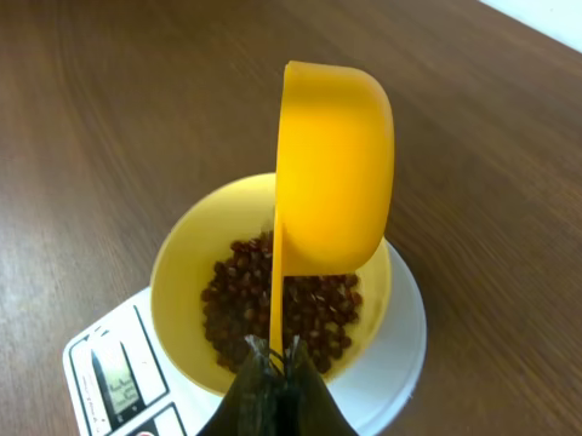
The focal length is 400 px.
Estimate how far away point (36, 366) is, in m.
0.281
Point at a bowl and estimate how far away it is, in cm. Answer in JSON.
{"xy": [227, 218], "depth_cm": 23.5}
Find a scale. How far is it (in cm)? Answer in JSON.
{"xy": [135, 399], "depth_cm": 23.6}
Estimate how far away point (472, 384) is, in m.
0.226
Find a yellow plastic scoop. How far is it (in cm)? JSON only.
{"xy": [337, 138], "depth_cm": 10.1}
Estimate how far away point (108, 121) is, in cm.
41.6
